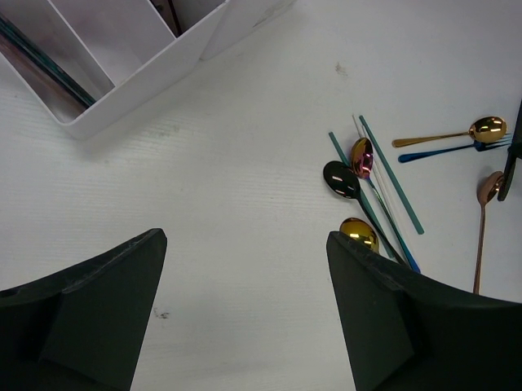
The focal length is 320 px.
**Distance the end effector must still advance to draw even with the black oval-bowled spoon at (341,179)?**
approximately 18.3 centimetres

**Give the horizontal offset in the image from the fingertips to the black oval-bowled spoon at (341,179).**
right 10.5 centimetres

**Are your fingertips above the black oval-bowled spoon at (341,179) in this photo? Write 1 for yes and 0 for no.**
0

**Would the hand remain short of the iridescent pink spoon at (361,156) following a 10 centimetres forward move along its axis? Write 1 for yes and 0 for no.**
1

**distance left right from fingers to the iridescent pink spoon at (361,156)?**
right 13.0 centimetres

